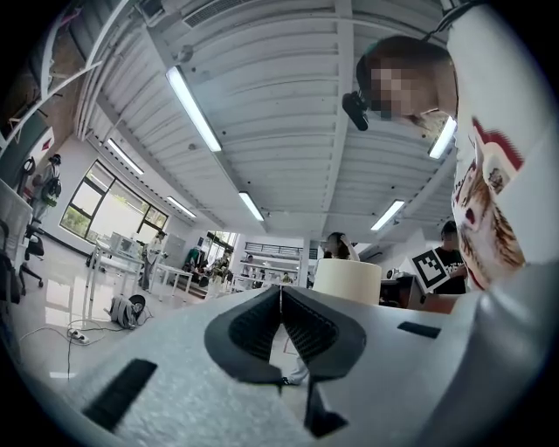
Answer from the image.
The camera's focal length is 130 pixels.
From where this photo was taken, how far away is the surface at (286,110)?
55.5 inches
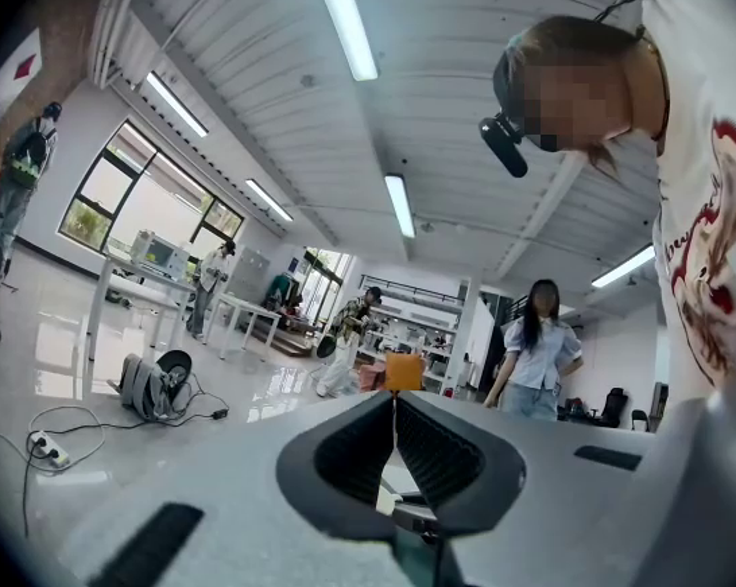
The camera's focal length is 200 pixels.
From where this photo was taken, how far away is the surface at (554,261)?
100.5 inches
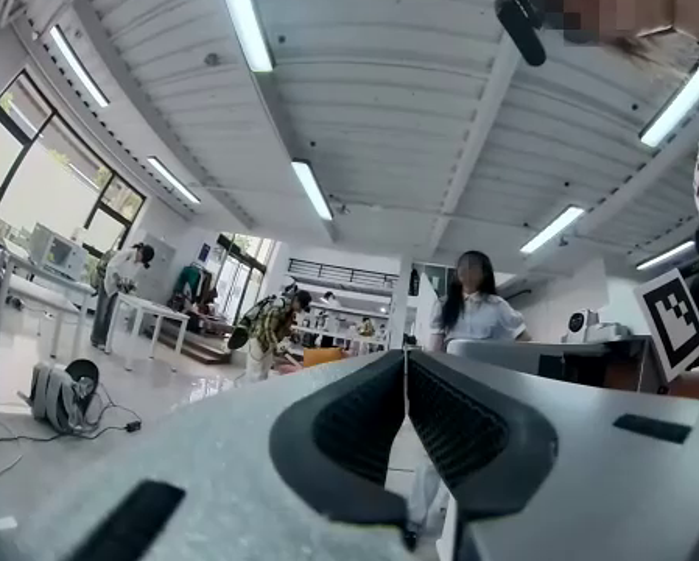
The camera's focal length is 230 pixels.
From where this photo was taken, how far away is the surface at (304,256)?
210.8 inches
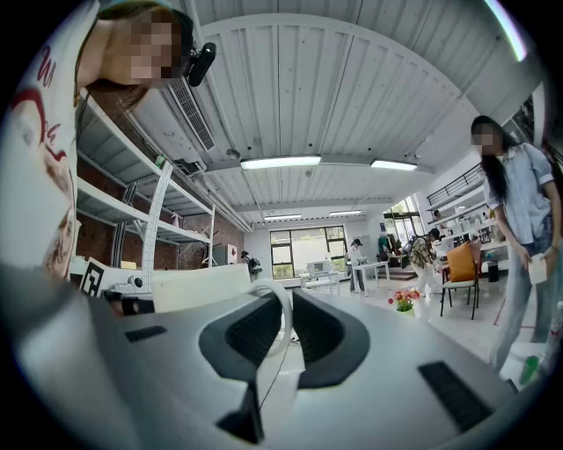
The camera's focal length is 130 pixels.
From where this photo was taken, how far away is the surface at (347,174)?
114.4 inches
